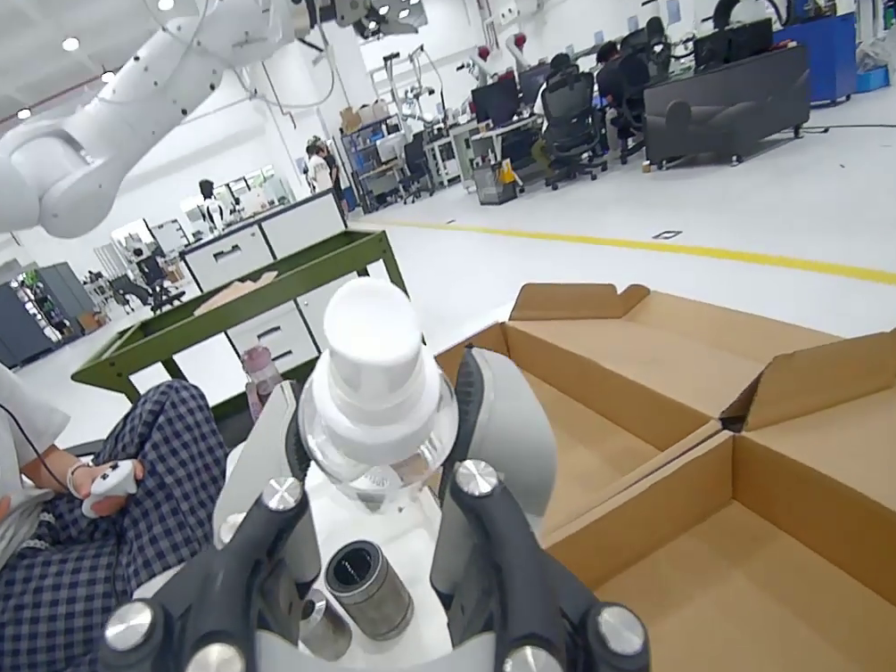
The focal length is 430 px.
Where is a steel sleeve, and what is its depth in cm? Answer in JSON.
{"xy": [373, 586], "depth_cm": 32.0}
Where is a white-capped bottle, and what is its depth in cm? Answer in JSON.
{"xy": [373, 351], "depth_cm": 8.1}
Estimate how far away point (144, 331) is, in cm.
114.9
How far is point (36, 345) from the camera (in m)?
5.346
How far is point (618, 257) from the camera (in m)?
2.265
